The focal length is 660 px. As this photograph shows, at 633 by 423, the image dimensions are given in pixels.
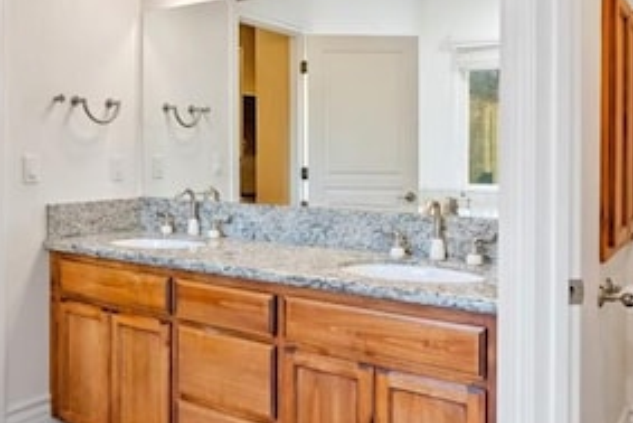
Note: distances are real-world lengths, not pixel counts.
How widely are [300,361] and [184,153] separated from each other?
1.32 metres

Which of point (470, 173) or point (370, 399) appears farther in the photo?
point (470, 173)

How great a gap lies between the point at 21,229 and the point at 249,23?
131 centimetres

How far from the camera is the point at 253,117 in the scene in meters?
2.86

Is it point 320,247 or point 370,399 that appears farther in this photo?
point 320,247

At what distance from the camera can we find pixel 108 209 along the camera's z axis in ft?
9.74

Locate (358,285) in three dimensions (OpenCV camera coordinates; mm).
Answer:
(114, 211, 1988)

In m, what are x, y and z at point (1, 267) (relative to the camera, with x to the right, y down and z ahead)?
(-1.26, 0.22, 2.53)

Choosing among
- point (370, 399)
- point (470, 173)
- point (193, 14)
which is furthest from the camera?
point (193, 14)

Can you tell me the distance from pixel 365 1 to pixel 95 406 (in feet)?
6.37

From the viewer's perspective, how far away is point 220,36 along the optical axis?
2919 mm

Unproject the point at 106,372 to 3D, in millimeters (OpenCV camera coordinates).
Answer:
(-842, 633, 2589)

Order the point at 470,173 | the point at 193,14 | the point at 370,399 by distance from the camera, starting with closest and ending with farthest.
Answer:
the point at 370,399, the point at 470,173, the point at 193,14

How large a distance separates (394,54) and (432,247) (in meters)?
0.77

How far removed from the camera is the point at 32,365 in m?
2.73

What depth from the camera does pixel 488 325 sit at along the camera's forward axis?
1808 millimetres

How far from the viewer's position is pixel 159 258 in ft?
7.87

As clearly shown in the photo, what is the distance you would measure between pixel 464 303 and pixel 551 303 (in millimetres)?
261

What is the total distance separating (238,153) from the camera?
2894 millimetres

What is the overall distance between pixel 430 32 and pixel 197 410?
5.29 ft

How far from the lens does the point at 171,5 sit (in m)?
2.98

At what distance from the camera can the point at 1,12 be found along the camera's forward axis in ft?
7.95

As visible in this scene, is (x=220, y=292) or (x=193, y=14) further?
(x=193, y=14)
